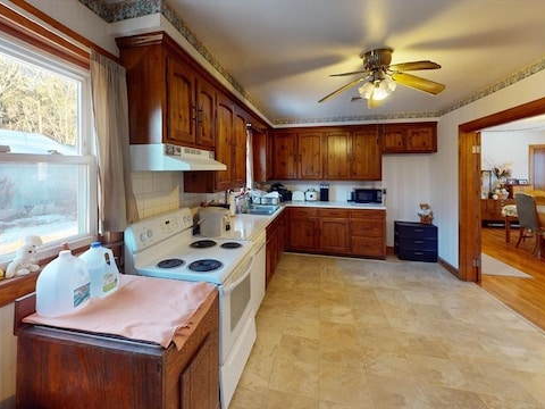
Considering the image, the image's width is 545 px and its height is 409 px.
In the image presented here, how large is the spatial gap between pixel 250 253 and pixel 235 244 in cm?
14

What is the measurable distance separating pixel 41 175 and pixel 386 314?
3040 mm

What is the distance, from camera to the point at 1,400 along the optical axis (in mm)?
1061

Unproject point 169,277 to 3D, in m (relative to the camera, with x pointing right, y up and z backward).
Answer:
(-0.61, -0.43, -1.60)

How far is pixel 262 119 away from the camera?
4.25 meters

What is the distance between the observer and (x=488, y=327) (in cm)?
271

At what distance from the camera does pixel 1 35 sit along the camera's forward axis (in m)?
1.11

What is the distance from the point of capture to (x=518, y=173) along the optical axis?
7470mm

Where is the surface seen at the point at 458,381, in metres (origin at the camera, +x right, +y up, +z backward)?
(1.24, -1.19, -2.00)

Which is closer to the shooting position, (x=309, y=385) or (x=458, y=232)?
(x=309, y=385)

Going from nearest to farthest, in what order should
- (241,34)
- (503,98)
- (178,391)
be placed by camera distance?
1. (178,391)
2. (241,34)
3. (503,98)

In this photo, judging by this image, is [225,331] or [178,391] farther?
[225,331]

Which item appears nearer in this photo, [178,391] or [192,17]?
[178,391]

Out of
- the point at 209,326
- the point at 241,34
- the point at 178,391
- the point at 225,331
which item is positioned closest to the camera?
the point at 178,391

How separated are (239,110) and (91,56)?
5.88 ft

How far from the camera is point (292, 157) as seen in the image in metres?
5.13

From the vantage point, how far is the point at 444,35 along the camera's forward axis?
2124 millimetres

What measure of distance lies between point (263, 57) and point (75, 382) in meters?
2.46

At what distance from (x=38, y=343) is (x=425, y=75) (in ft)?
12.0

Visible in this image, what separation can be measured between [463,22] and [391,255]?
3740mm

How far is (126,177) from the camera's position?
167 cm

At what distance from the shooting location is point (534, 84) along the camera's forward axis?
2649mm

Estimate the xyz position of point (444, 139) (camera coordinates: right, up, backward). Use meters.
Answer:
(2.51, 0.96, -4.36)
